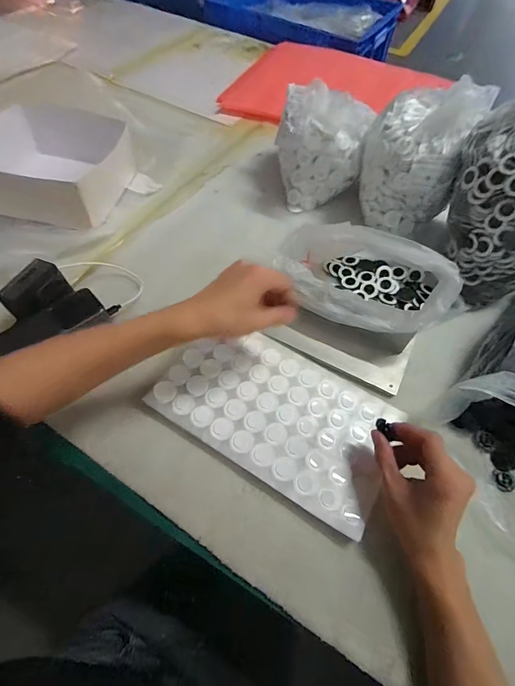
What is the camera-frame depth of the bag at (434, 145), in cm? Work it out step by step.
Edge pixels: (465, 75), (392, 233)
True span across the view ≈ 28.5 cm
Span in pixels = √((465 − 392)² + (233 − 75)²) = 174 px
Focal length ≈ 350 px
Distance = focal length × true span / span in pixels = 350 × 28.5 / 174 = 57.3 cm
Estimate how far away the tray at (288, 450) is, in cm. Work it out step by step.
Edge pixels: (175, 360), (377, 492)
True span across the view ≈ 29.9 cm
Span in pixels = √((377 − 175)² + (492 − 360)²) = 241 px
Distance = focal length × true span / span in pixels = 350 × 29.9 / 241 = 43.4 cm
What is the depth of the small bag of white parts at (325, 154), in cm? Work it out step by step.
Edge pixels: (314, 80), (313, 209)
True span across the view ≈ 22.8 cm
Span in pixels = √((314 − 313)² + (209 − 80)²) = 129 px
Distance = focal length × true span / span in pixels = 350 × 22.8 / 129 = 61.9 cm
